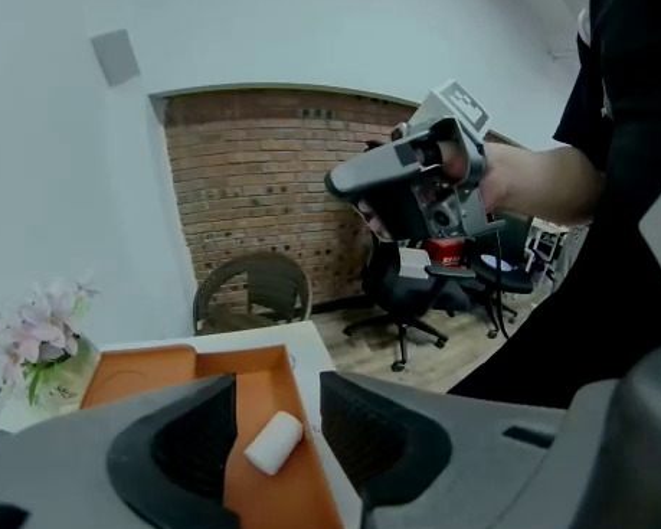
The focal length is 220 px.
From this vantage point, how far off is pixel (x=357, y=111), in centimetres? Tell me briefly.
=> The camera sees pixel (x=357, y=111) at a depth of 115.5 cm.
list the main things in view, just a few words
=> gripper jaws, orange tray, white cylinder, flowers, chairs, brick wall, person holding a handheld device
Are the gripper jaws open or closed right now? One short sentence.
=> The gripper jaws are open.
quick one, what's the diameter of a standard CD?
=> 120 mm (12 cm)
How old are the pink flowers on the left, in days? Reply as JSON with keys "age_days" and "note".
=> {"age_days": null, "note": "can't tell the age from a photo"}
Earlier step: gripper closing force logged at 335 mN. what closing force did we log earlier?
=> 335 mN
